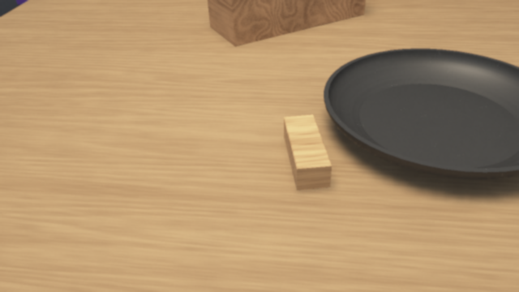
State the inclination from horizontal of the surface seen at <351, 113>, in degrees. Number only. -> 23
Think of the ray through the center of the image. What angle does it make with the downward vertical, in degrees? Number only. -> 54
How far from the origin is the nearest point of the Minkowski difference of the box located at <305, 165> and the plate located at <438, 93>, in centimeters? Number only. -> 1.4
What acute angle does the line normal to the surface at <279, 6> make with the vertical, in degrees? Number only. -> 90
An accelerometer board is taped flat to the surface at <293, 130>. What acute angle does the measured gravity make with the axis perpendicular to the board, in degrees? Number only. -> 1
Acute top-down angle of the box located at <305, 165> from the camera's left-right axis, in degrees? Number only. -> 85
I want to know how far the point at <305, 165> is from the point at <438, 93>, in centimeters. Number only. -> 22.0
